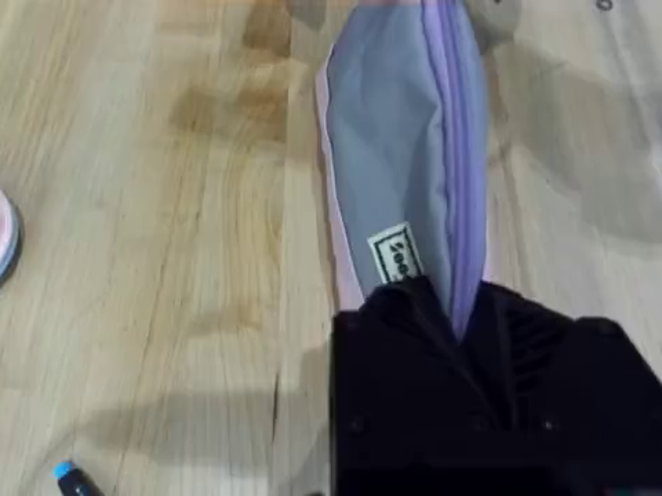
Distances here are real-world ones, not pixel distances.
dist point column 317, row 214 to point column 0, row 427 ... 18.7 centimeters
distance from camera to point column 120, row 262 ... 26.7 centimeters
d(point column 120, row 262, point column 58, row 102) ... 11.9 centimeters
closer one (point column 0, row 427, point column 47, row 166) ... point column 0, row 427
